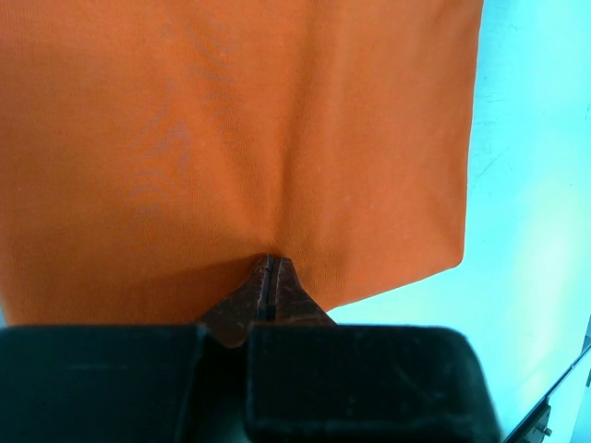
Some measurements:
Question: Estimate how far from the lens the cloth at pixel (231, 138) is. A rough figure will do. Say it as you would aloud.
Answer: twelve centimetres

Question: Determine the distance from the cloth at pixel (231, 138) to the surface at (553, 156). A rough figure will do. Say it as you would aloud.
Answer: thirty-one centimetres

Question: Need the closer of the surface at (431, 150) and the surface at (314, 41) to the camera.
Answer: the surface at (314, 41)

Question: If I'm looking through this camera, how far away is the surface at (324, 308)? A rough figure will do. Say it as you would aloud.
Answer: seventeen centimetres

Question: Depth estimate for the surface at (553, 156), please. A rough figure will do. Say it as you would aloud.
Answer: thirty-one centimetres

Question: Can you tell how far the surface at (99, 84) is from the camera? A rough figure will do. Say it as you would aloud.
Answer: ten centimetres

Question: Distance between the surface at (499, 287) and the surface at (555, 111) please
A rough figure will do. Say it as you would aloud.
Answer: fifteen centimetres

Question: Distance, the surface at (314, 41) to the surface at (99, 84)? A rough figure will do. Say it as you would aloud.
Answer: eight centimetres

